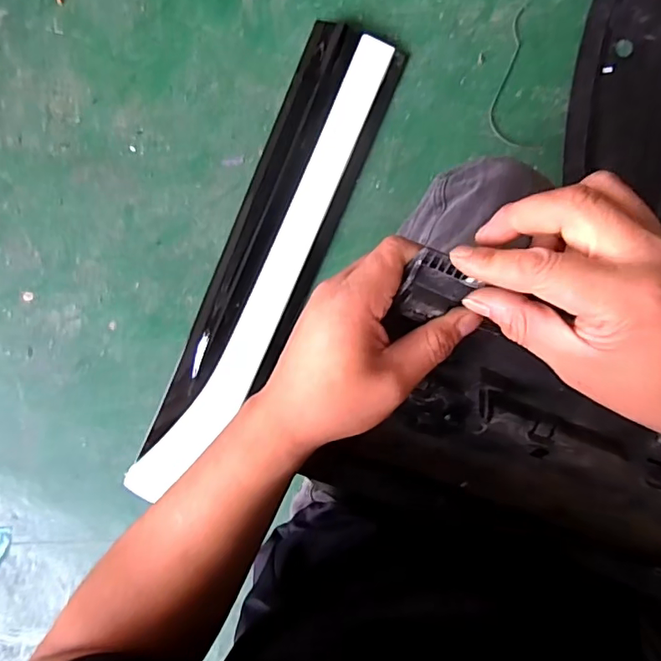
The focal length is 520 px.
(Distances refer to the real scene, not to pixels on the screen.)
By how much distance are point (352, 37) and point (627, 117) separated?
0.57m

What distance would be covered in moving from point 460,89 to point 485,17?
0.15 m

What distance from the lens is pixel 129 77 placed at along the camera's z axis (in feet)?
3.71

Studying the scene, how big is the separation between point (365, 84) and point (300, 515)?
870 mm

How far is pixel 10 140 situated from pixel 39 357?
1.587ft

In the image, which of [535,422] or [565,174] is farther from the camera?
[565,174]

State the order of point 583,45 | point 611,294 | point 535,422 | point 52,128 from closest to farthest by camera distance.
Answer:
point 611,294, point 535,422, point 583,45, point 52,128

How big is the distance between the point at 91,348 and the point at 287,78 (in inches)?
27.66

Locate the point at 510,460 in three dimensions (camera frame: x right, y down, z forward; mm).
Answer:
(142, 102, 411)

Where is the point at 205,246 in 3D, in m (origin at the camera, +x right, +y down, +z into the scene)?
(-0.263, -0.177, 1.091)

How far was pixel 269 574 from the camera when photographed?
17.79 inches

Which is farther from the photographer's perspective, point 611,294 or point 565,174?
point 565,174

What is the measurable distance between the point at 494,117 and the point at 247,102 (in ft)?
1.68

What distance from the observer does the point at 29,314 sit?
44.52 inches

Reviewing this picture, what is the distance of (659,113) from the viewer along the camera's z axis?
1.02 m

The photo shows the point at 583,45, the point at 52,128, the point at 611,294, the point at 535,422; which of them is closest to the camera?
the point at 611,294

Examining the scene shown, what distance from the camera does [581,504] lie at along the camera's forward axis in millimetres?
417

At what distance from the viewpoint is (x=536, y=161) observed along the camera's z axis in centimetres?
103.9

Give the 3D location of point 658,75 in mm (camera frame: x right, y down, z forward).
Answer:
(646, -501, 1025)

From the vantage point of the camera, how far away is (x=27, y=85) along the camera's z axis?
1.14m

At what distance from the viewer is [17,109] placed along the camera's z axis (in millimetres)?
1144

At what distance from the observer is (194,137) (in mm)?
1112
